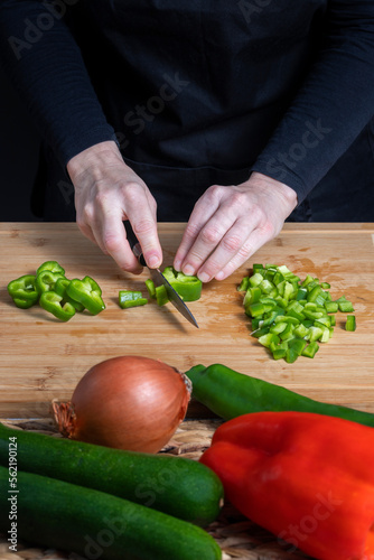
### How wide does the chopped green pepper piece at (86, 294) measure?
26 millimeters.

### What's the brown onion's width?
72 millimeters.

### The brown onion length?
105 millimeters.

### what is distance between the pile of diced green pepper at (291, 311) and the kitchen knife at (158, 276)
136 millimeters.

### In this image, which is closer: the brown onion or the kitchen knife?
The brown onion.

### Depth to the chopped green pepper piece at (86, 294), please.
995 millimeters.

